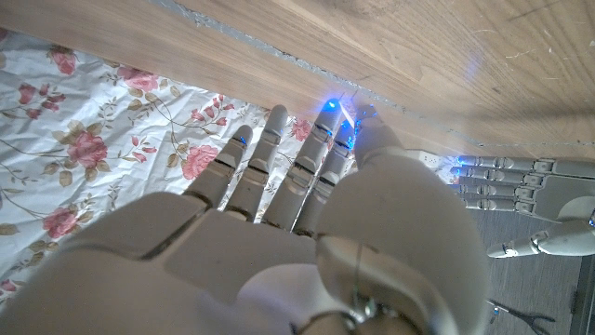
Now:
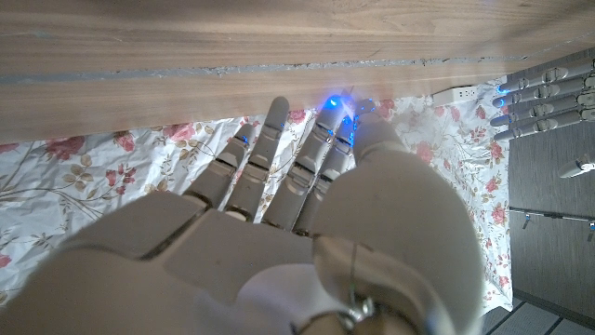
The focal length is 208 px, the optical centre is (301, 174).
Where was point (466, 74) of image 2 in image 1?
[434, 141]
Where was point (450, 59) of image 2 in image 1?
[426, 117]
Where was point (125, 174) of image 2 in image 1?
[47, 97]
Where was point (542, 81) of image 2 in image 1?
[493, 165]
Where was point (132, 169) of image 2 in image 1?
[60, 96]
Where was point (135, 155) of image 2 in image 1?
[70, 82]
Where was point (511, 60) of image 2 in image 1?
[471, 143]
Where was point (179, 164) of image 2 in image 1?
[126, 113]
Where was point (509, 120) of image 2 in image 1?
[459, 190]
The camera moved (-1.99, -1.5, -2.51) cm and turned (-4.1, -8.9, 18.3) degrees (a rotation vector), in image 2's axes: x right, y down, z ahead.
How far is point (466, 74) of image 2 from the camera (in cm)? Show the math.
Same point in image 1: (434, 141)
Lens distortion: small, but non-square pixels can throw off triangulation
Depth by eye ≈ 54.4 cm
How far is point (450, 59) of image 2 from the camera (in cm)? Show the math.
Same point in image 1: (426, 117)
Lens distortion: small, but non-square pixels can throw off triangulation
Depth by eye ≈ 38.6 cm
